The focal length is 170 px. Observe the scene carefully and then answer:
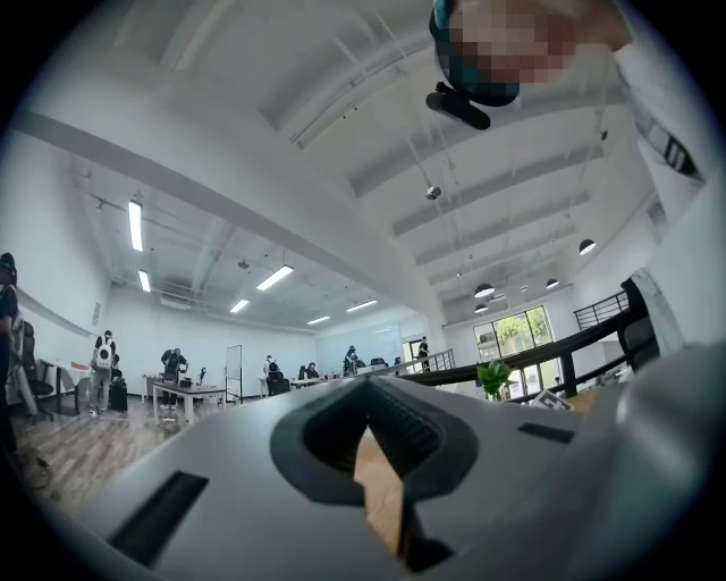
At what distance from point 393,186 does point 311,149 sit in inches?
58.92

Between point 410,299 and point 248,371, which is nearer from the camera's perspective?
point 410,299

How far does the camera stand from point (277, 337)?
6164mm

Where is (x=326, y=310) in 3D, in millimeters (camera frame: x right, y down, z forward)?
(-1589, 860, 7116)

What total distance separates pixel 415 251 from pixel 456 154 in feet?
9.222

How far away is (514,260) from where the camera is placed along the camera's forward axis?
5.096 m

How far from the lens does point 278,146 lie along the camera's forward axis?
1.371m

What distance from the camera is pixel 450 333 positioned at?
626.7 centimetres

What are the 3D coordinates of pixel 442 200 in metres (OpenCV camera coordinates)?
(1.613, -1.830, 3.058)

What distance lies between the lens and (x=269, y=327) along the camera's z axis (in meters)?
6.099

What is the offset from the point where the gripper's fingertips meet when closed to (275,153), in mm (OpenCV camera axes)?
(-886, -1411, 1207)

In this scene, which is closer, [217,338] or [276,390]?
[276,390]

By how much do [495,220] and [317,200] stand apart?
4.465m

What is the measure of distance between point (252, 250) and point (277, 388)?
3.094 metres

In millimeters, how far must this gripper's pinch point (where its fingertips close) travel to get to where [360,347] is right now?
6470

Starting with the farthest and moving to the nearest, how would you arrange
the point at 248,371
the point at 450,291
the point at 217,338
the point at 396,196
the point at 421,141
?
the point at 450,291 → the point at 248,371 → the point at 217,338 → the point at 396,196 → the point at 421,141

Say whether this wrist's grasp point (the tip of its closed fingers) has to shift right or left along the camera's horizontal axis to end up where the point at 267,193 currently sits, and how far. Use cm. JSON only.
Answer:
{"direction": "left", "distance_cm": 79.0}

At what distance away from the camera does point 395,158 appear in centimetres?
218.2

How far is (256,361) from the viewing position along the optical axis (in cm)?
549.5

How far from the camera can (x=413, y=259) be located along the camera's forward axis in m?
4.907

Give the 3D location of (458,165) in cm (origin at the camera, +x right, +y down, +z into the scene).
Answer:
(162.7, -214.1, 231.1)

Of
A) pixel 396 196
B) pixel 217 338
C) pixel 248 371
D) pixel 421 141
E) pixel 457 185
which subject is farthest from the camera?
pixel 248 371

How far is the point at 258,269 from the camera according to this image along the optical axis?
4164 millimetres

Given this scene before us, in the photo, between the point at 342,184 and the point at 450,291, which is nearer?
the point at 342,184

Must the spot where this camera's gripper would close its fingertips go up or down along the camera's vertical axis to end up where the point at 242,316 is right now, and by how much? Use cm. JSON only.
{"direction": "down", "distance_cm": 87.6}

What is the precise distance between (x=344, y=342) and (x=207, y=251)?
17.634 feet

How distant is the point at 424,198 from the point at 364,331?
4.918 metres
